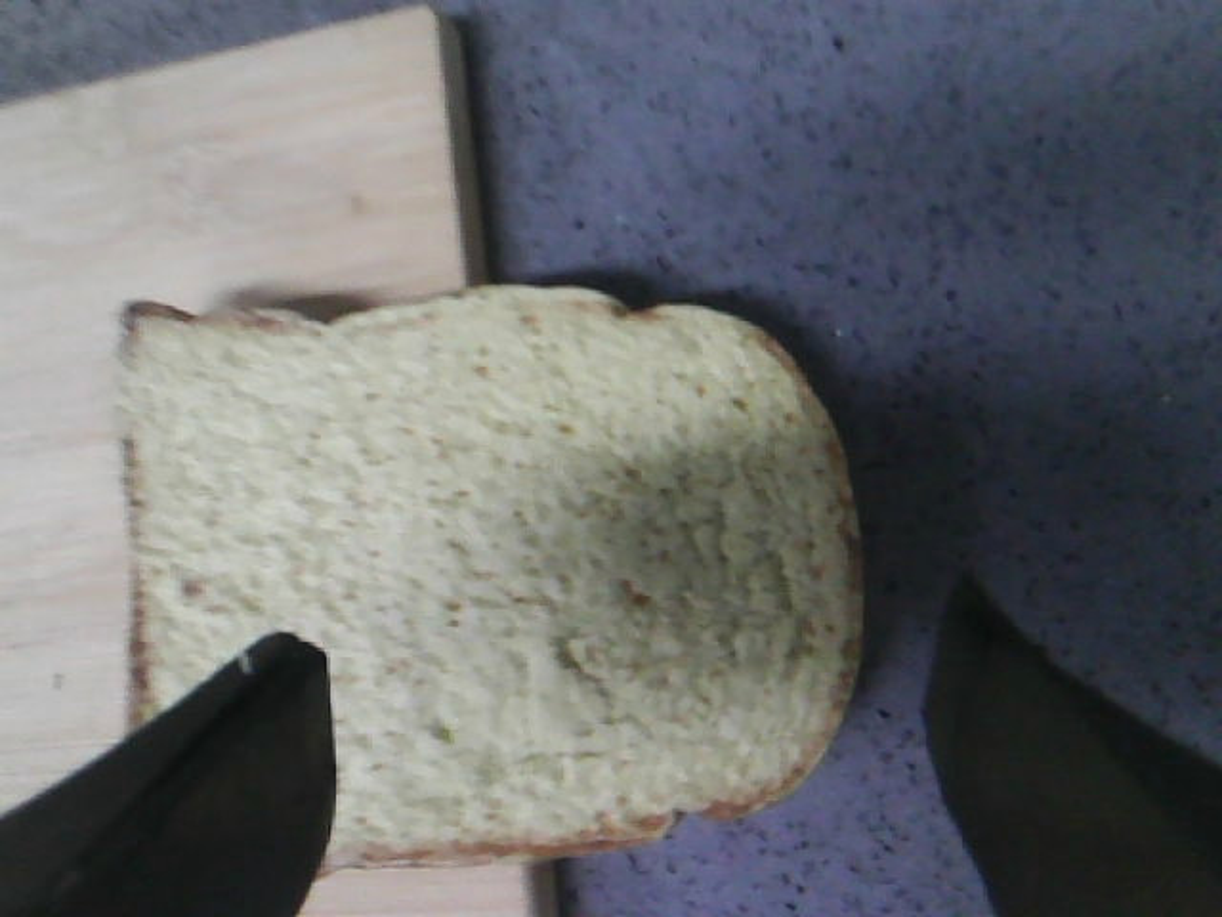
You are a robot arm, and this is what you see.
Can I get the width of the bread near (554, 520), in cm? roughly 14.3 cm
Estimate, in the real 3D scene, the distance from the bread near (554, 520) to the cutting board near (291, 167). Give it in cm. Roughly 10.1 cm in a straight line.
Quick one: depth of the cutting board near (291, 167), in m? That's 0.212 m.
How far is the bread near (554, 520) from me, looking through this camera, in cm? Depth: 18.5 cm.
